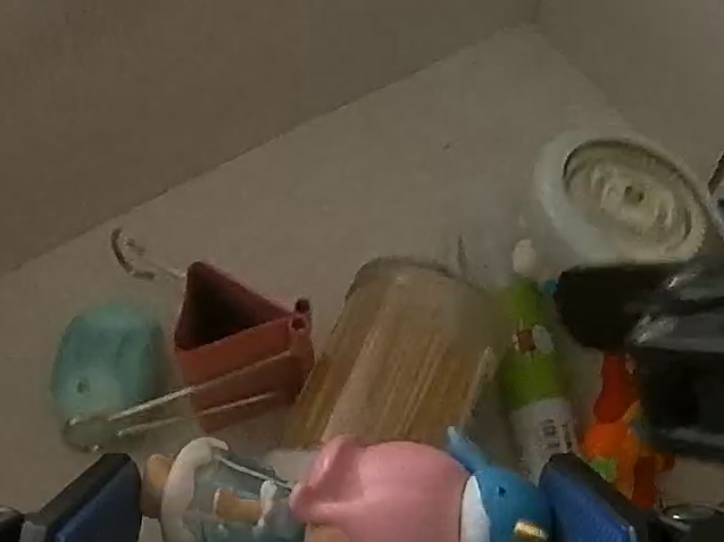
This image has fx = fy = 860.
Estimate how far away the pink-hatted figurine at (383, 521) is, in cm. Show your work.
True size ~ 6.3 cm
Endpoints: (162, 527), (550, 518)
Size in pixels = sqrt((550 - 162)**2 + (527 - 518)**2) = 388 px
Distance = focal length * true size / size in pixels = 860 * 6.3 / 388 = 14.0 cm
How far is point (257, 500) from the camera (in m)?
0.14
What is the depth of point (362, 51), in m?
0.28
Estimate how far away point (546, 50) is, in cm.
30.7
